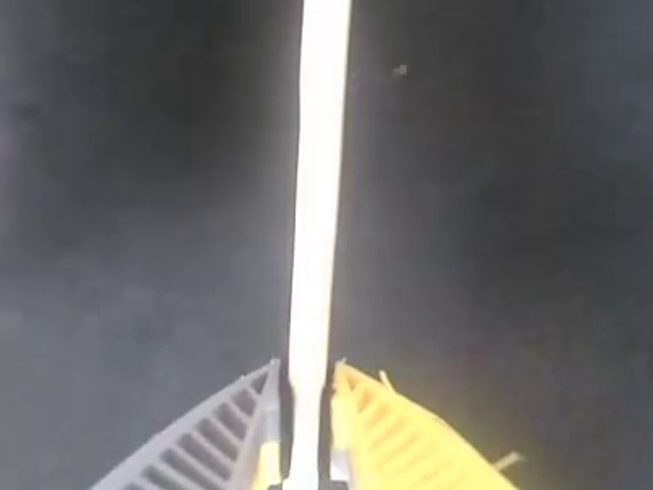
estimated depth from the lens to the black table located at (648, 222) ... 0.16 meters.
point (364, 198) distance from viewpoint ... 0.16 meters.
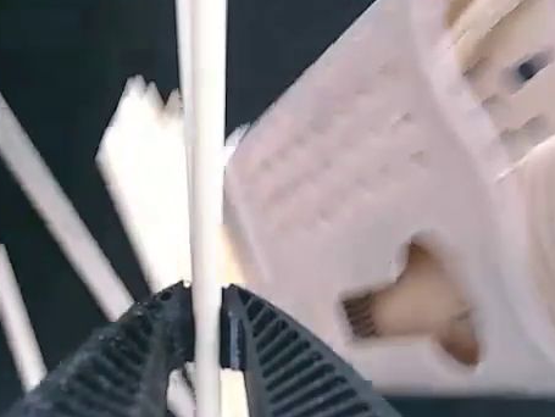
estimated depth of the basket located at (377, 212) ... 0.21 meters.
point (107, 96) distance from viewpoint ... 0.28 meters.
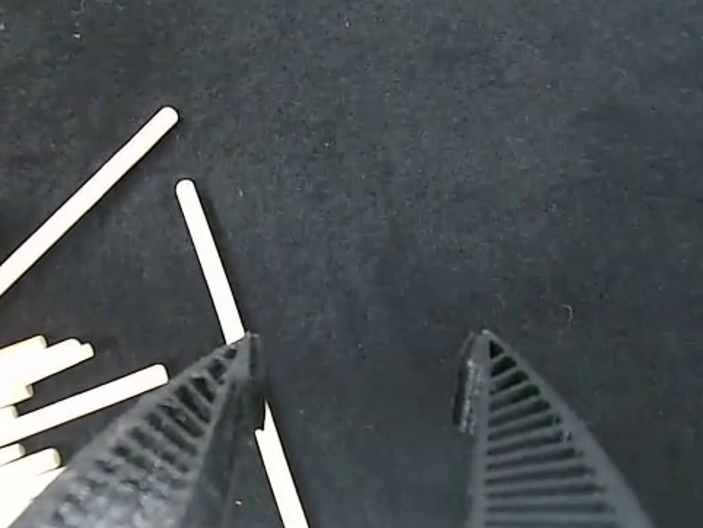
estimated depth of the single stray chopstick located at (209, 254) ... 0.19 meters.
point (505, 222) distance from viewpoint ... 0.19 meters.
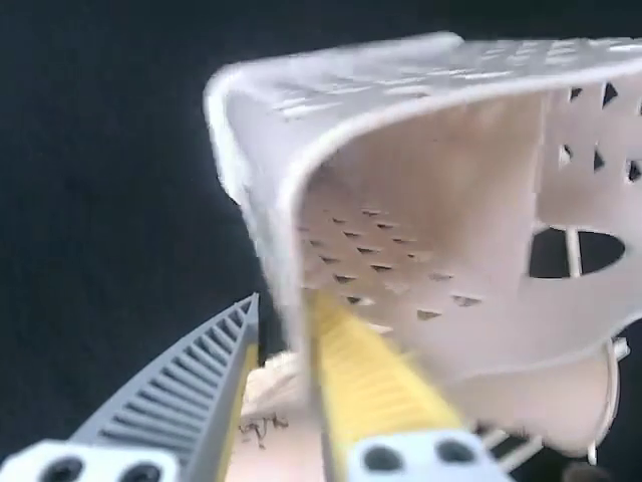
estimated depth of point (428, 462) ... 0.07 meters.
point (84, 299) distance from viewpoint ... 0.26 meters.
